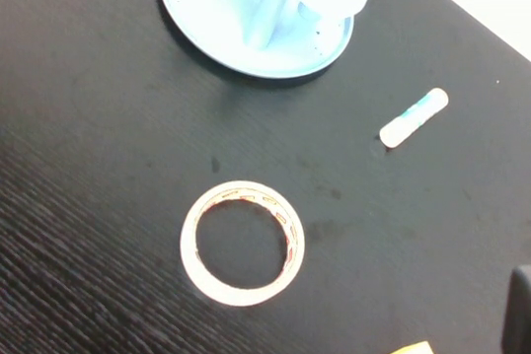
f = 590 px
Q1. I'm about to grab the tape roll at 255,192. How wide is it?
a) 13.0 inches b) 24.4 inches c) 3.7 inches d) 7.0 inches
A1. c

